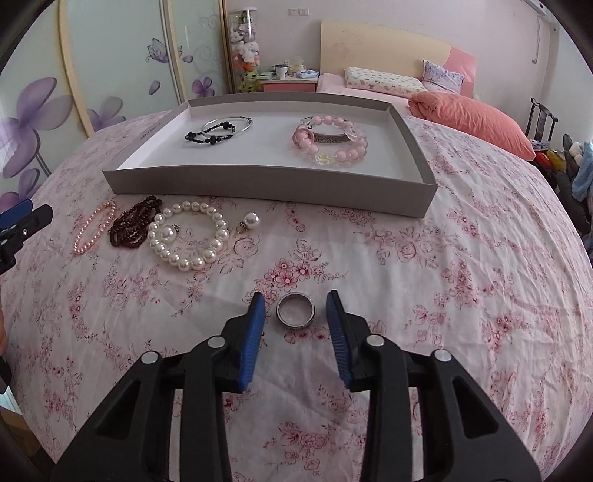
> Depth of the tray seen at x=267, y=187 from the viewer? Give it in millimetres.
169 mm
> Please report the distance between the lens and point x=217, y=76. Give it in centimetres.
155.5 cm
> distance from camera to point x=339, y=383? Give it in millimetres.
99 mm
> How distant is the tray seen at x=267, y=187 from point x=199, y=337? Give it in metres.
0.115 m
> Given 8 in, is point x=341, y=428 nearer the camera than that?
Yep
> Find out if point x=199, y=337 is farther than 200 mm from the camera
Nope
